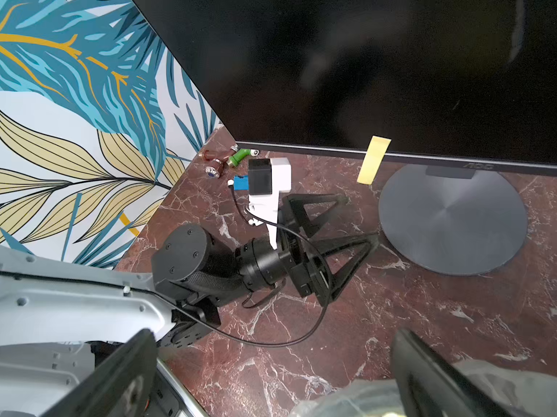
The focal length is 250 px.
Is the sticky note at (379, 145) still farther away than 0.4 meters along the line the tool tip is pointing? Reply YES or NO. NO
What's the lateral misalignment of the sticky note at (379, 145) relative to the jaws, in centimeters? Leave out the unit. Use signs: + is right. 11.8
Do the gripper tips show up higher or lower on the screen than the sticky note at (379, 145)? lower
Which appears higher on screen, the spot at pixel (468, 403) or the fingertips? the fingertips
